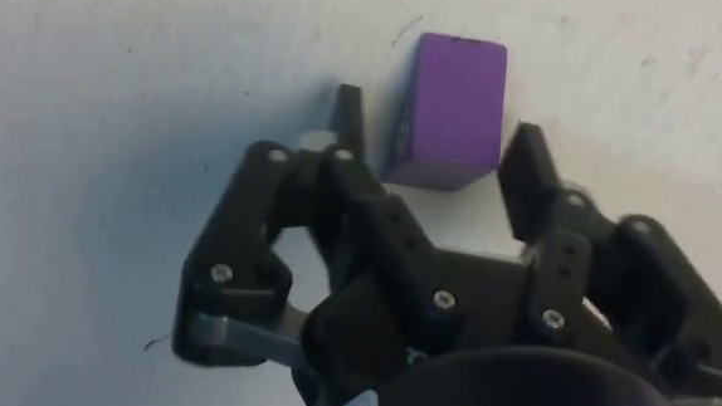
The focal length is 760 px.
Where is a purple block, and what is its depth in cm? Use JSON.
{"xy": [449, 130], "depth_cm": 23.8}
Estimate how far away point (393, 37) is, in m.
0.244
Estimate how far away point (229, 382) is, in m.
0.346
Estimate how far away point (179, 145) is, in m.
0.267
